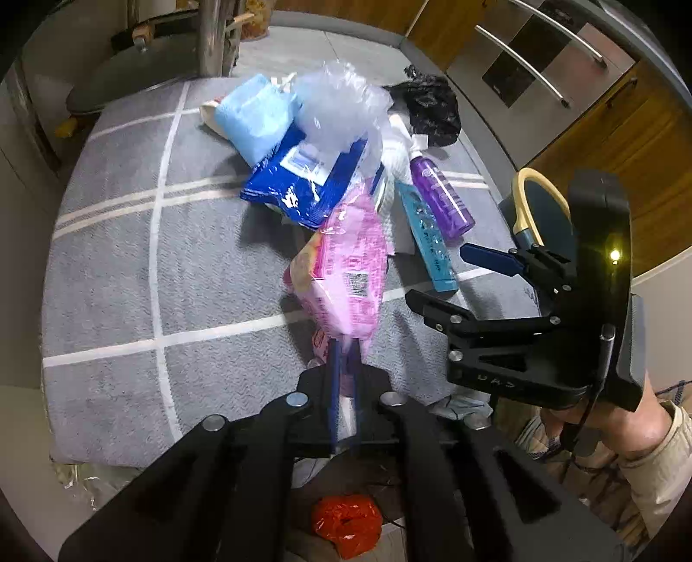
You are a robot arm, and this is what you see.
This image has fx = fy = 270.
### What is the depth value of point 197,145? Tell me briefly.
The camera is separated from point 197,145 by 199mm.

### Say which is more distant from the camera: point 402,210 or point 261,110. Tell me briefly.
For point 402,210 versus point 261,110, the deeper object is point 402,210.

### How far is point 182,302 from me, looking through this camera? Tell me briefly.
Point 182,302 lies at roughly 154mm from the camera.

